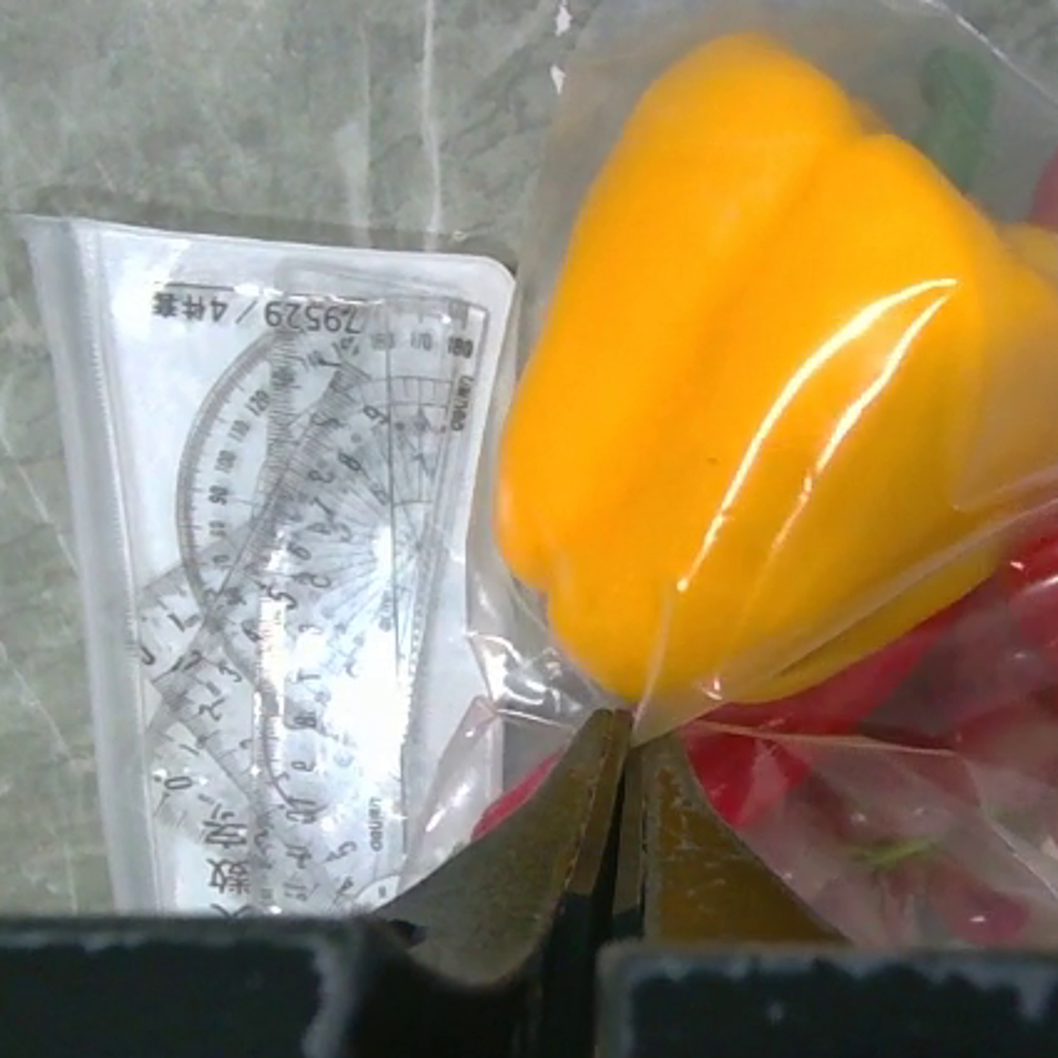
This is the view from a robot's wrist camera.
With pixel x growing to the right, is the x of the protractor minus the x of the yellow pepper located at x=772, y=349 negative or positive?
=> negative
Towing the protractor and the yellow pepper located at x=772, y=349 away from the lens together, is the yellow pepper located at x=772, y=349 the trailing one?
=> yes
After rotating the picture a whole turn, is the yellow pepper located at x=772, y=349 on the right or left of the protractor?
=> right
Which is nearer to bumping into the top border of the picture: the yellow pepper located at x=772, y=349 or the protractor?
=> the yellow pepper
